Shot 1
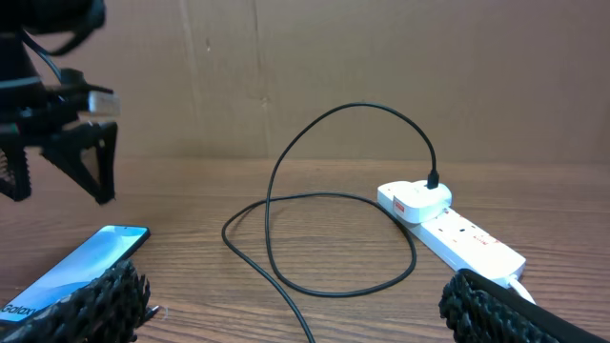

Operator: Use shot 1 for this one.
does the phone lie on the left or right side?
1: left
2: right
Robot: 1
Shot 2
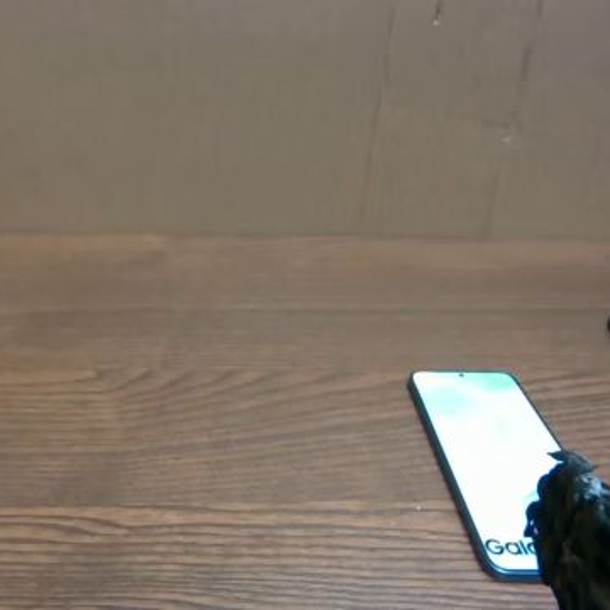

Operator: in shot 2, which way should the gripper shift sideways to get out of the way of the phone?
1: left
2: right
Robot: 1
